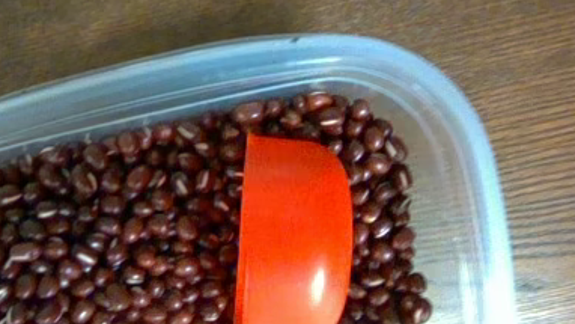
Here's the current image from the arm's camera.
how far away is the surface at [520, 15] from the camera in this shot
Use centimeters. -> The depth is 19.8 centimeters.
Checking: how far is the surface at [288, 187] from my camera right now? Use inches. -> The surface at [288, 187] sits about 4.9 inches away.
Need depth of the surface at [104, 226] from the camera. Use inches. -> Looks like 5.4 inches.
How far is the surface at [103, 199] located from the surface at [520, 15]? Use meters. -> My estimate is 0.168 meters.
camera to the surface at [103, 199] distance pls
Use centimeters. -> Roughly 13.8 centimeters from the viewpoint.
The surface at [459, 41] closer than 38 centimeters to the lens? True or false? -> True.
